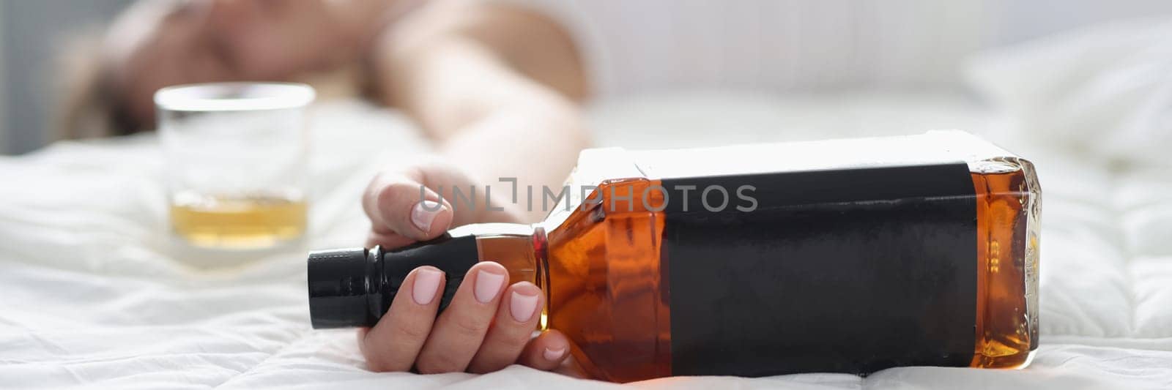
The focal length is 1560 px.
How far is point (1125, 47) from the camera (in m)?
1.08
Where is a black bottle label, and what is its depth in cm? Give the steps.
Position in the image: (823, 271)
Endpoints: (668, 282), (976, 259)
Size in pixels = √((976 - 668)² + (282 - 259)²) = 309 px
True size ≈ 11.2 cm
Depth = focal length × true size / size in pixels = 1560 × 11.2 / 309 = 56.5 cm
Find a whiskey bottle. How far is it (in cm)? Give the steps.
Position in the image: (759, 260)
Endpoints: (314, 278), (1035, 249)
Size in pixels = √((1035 - 314)² + (278 - 249)²) = 722 px
True size ≈ 26.4 cm
Depth = focal length × true size / size in pixels = 1560 × 26.4 / 722 = 57.0 cm
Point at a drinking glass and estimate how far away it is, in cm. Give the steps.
Position in the image: (236, 162)
Endpoints: (224, 83), (249, 249)
Size in pixels = √((249 - 224)² + (249 - 83)²) = 168 px
True size ≈ 8.9 cm
Depth = focal length × true size / size in pixels = 1560 × 8.9 / 168 = 82.6 cm
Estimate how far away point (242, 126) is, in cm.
83.4
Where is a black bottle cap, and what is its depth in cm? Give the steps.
Position in the image: (379, 278)
Endpoints: (310, 298), (477, 249)
Size in pixels = √((477 - 310)² + (298 - 249)²) = 174 px
True size ≈ 6.5 cm
Depth = focal length × true size / size in pixels = 1560 × 6.5 / 174 = 58.3 cm
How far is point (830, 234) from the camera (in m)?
0.56
